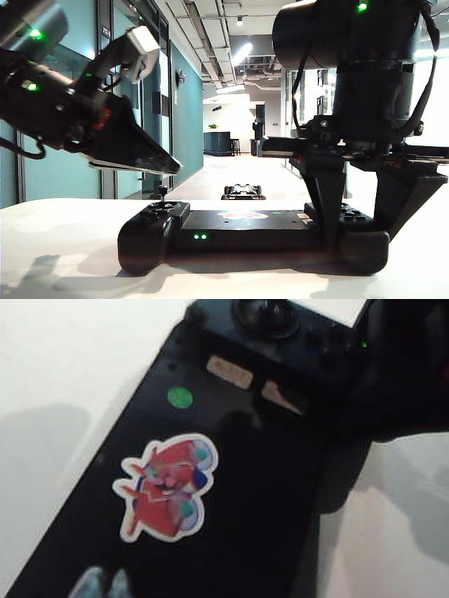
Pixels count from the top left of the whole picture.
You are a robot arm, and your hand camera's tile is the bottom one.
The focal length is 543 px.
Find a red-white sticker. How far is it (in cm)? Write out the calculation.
Location: (167, 487)
Endpoints: (113, 487), (210, 487)
Span in the image = 210 - 113 = 97 px
Actual span ≈ 3.5 cm
Depth = focal length * actual span / span in the image = 543 * 3.5 / 97 = 19.6 cm
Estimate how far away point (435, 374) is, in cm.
17.6
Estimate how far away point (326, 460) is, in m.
0.214
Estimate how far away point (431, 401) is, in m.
0.190
